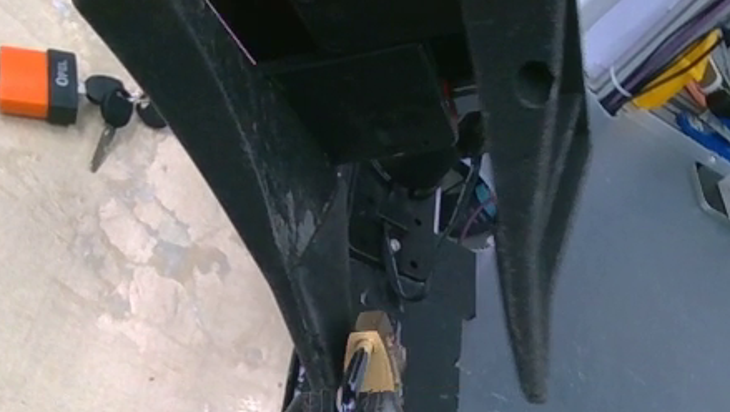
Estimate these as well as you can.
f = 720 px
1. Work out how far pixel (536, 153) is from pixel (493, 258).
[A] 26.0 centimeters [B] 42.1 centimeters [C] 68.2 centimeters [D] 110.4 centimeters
B
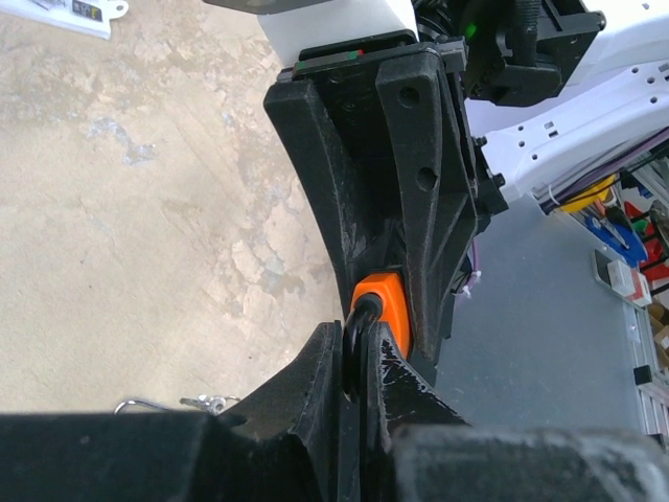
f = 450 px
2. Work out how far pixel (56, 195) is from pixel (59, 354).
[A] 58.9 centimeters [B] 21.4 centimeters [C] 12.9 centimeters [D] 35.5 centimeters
C
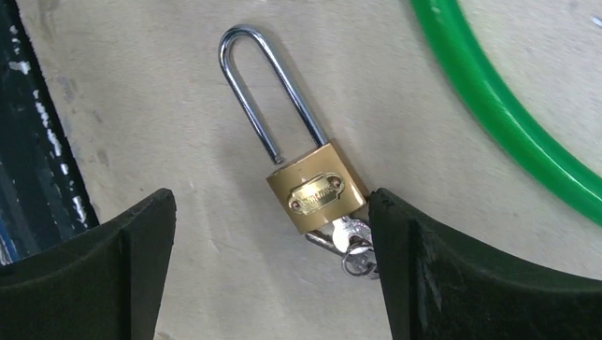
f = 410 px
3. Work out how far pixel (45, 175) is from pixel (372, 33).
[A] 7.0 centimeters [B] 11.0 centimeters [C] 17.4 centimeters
C
